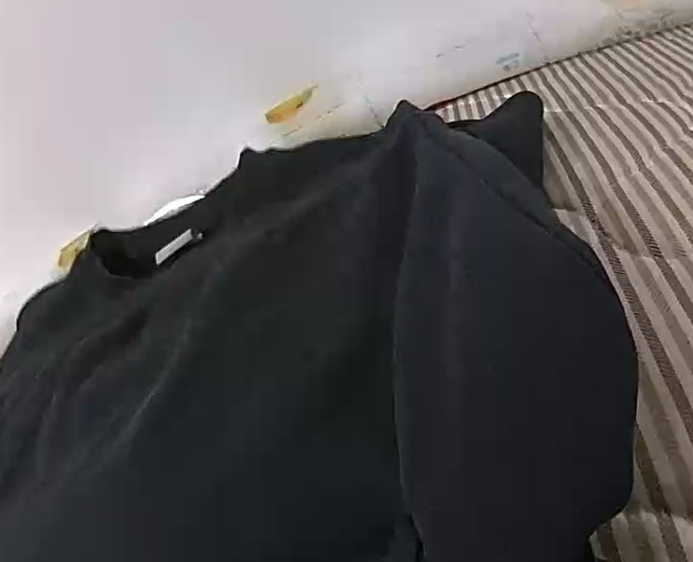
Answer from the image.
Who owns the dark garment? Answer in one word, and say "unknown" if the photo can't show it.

Unknown

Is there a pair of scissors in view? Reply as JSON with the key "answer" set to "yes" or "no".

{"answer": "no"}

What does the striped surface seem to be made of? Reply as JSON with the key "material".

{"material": "fabric"}

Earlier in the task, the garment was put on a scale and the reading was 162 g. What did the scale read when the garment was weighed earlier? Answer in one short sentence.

The scale read 162 g.

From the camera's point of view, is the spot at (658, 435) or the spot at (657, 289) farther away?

spot at (657, 289)

